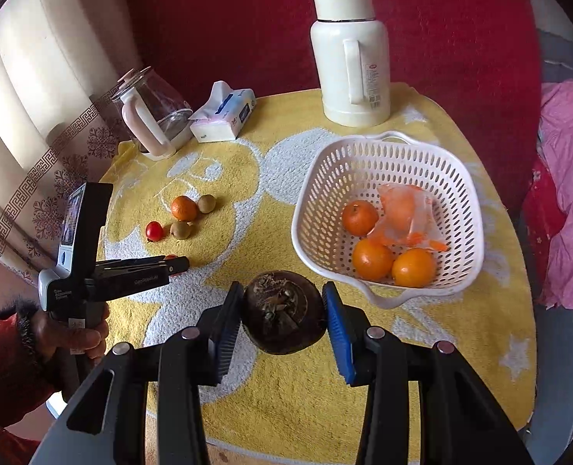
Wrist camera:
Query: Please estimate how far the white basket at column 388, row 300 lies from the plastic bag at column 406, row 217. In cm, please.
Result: Approximately 9.4 centimetres.
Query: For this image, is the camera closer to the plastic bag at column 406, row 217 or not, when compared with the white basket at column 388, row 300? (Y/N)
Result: N.
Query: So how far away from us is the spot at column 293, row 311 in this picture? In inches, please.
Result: Approximately 4.0 inches.
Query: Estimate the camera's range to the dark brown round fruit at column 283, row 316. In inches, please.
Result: Approximately 4.0 inches.
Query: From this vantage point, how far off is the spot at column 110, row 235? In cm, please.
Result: Approximately 35.7 centimetres.
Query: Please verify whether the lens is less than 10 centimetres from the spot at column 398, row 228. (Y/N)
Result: N.
